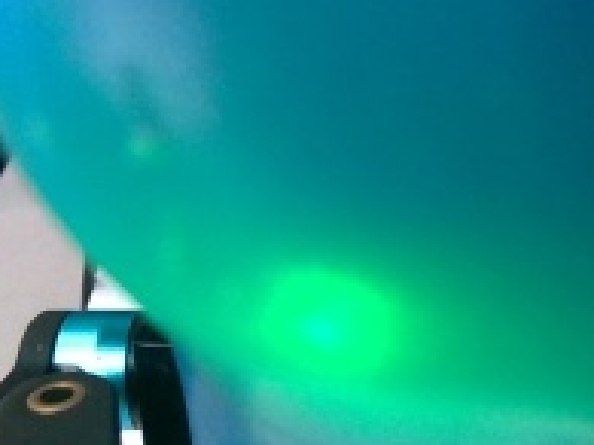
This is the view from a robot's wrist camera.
I'd like to know the distance between pixel (53, 281) and pixel (13, 422). Answer in mm. No need to be exact. About 1292 millimeters.
i need the depth for pixel (7, 269)
Answer in mm. No need to be exact. Somewhere near 1319 millimeters.
Pixel (13, 422) or pixel (53, 281): which one is farther away from the camera? Pixel (53, 281) is deeper.
How far do you reckon pixel (25, 431) is from pixel (7, 269), in mm? No need to be exact. That's roughly 1368 millimeters.
How far away from the viewer does pixel (25, 431) sit, in mm? No need to be exact. Close to 66 millimeters.
